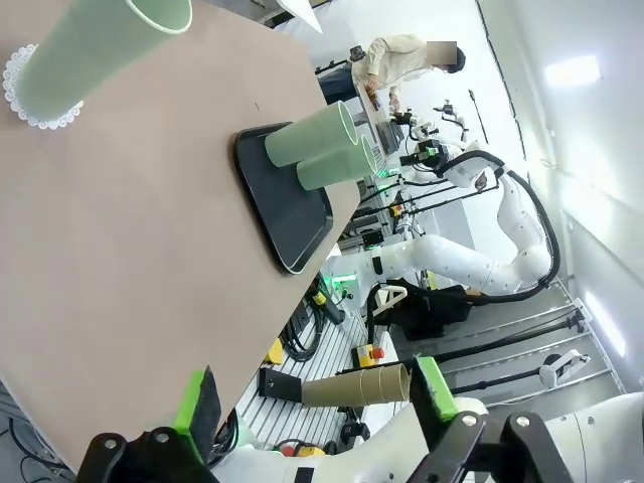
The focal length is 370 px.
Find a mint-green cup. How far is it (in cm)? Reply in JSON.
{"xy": [327, 131], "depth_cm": 60.3}
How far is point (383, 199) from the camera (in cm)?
272.6
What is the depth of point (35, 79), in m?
0.20
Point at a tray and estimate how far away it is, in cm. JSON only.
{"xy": [294, 215], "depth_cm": 70.1}
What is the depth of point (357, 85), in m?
2.33
